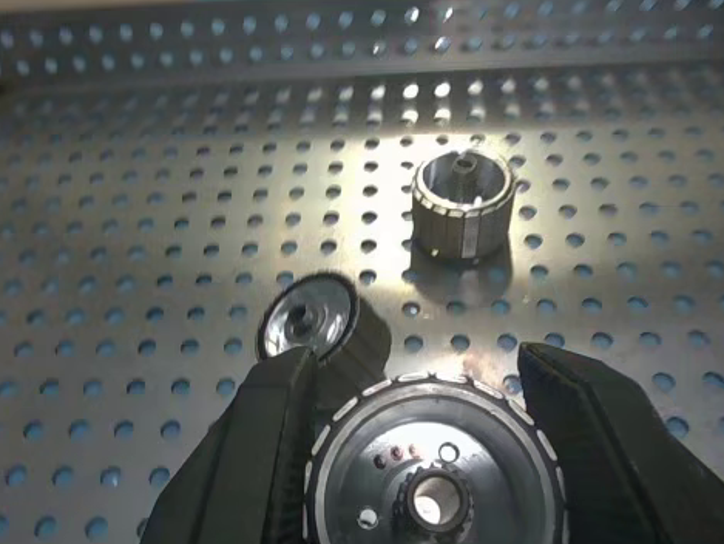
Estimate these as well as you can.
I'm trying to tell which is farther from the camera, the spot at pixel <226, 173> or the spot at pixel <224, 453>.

the spot at pixel <226, 173>

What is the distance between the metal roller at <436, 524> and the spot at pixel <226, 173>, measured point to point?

21.7 cm

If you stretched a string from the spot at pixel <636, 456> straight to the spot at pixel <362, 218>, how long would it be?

18.3 cm

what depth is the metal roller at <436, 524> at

8.0 cm

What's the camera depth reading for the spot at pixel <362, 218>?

24.2 cm

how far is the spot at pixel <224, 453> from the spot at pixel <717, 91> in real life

29.3 cm

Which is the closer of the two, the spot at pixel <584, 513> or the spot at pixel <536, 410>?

the spot at pixel <584, 513>

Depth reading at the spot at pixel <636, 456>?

6.7 cm

